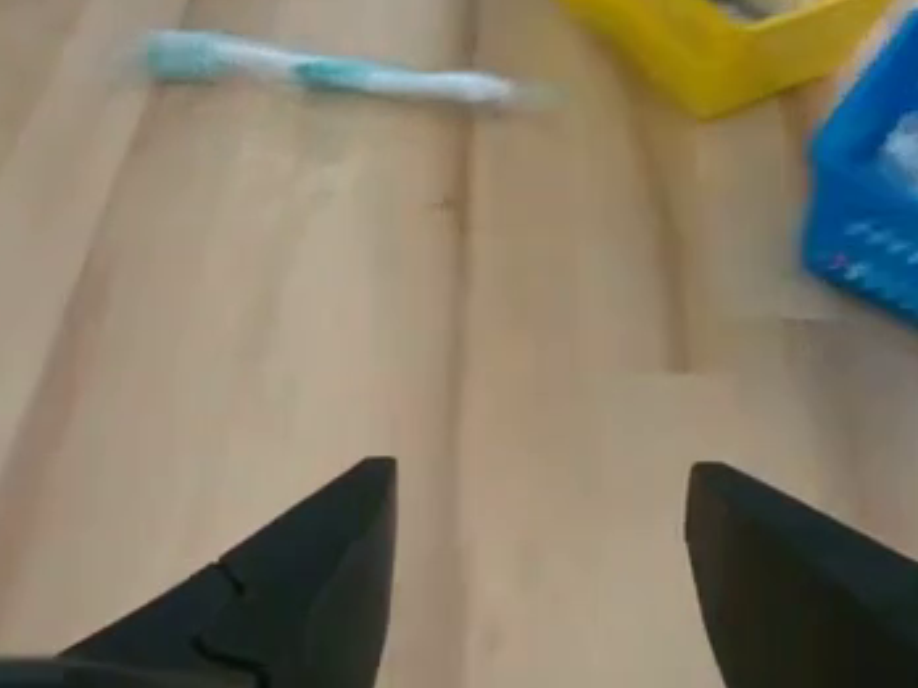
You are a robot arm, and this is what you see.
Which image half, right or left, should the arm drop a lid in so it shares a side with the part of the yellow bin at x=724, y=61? Right.
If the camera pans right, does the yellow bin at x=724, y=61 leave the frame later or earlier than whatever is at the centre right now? Later.
